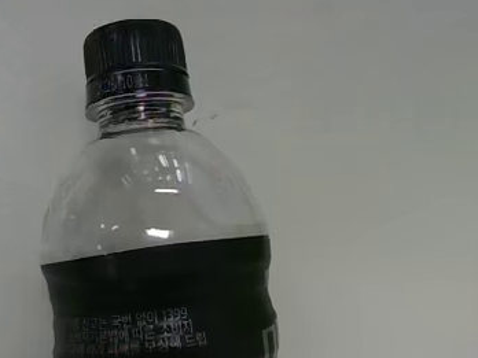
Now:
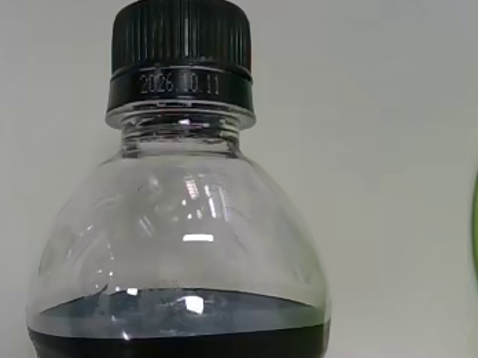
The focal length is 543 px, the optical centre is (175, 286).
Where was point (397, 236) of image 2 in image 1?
[428, 155]
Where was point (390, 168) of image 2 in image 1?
[423, 92]
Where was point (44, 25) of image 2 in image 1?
out of view
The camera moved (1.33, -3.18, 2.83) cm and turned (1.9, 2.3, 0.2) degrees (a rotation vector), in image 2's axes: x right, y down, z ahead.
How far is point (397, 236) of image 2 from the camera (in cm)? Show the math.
In image 1: (428, 155)
Lens distortion: small
Without the rotation = (428, 155) rotated by (-1.9, -2.3, -0.2) degrees = (400, 175)
Shift in y = 175 − 236 = -61 px
Pixels from centre = 175 − 286 = -111 px
Depth = (focal length × move down − pixels from centre × move ahead) ÷ shift = (543 × (-3.18) − (-111) × 2.83) ÷ (-61) = (-1726.74 − (-314.13)) ÷ (-61) = -1412.61 ÷ (-61) = 23.2 cm
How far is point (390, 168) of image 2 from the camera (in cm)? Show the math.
In image 1: (423, 92)
Lens distortion: small
Without the rotation = (423, 92) rotated by (-1.9, -2.3, -0.2) degrees = (394, 114)
Shift in y = 114 − 168 = -54 px
Pixels from centre = 114 − 286 = -172 px
Depth = (focal length × move down − pixels from centre × move ahead) ÷ shift = (543 × (-3.18) − (-172) × 2.83) ÷ (-54) = (-1726.74 − (-486.76)) ÷ (-54) = -1239.98 ÷ (-54) = 23.0 cm
